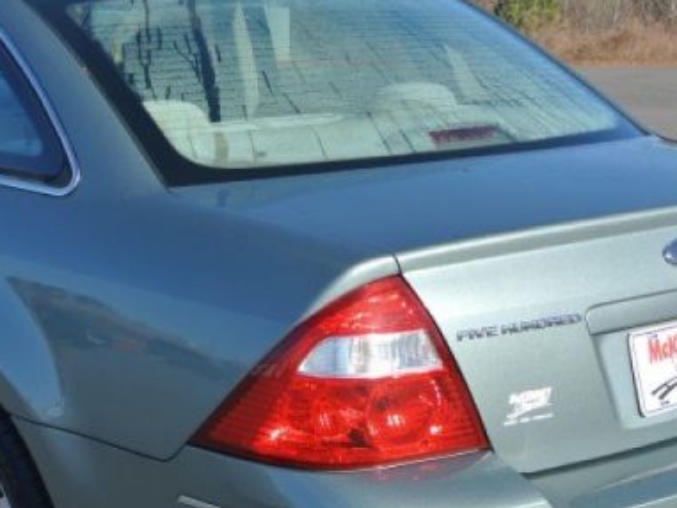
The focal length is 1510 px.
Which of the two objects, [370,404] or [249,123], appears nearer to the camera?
[370,404]

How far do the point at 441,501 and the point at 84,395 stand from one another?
78cm

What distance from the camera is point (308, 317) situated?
8.72ft

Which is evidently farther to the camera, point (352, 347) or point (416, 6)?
point (416, 6)

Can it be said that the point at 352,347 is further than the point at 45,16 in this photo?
No

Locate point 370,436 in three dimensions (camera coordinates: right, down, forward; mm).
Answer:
(57, 322, 2676)

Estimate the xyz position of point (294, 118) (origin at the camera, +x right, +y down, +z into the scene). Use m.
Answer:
(-0.10, -0.30, 3.44)

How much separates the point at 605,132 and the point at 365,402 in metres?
1.36

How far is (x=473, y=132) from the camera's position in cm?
353

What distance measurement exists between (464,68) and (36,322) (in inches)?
53.1

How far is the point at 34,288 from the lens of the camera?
3129mm

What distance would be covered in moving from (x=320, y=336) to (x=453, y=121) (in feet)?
3.45

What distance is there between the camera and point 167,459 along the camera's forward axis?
9.19 ft

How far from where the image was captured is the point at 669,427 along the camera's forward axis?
298cm

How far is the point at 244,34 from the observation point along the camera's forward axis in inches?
145

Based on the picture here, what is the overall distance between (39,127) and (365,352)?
109cm

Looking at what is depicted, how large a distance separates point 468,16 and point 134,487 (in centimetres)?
192

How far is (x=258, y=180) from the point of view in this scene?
123 inches

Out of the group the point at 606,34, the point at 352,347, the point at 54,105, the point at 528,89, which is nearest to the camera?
the point at 352,347

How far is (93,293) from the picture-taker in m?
2.99

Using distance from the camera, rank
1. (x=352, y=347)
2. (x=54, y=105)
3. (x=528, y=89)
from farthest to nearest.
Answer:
(x=528, y=89) → (x=54, y=105) → (x=352, y=347)

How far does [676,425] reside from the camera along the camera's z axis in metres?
2.99

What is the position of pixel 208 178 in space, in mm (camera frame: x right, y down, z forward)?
(-266, -155, 3118)
